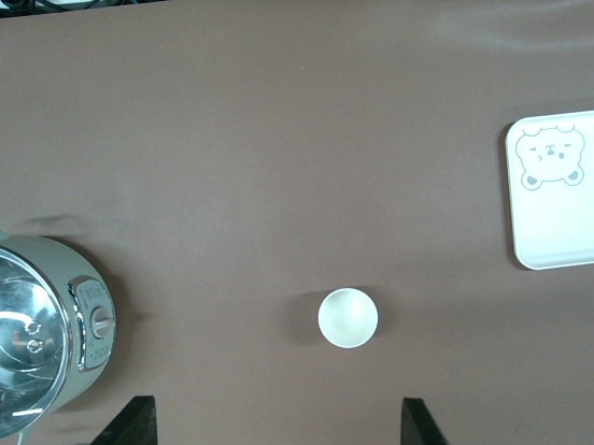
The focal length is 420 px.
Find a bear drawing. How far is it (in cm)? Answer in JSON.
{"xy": [549, 153], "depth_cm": 60.7}
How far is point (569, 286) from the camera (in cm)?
62.1
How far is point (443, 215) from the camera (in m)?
0.614
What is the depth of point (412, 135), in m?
0.607
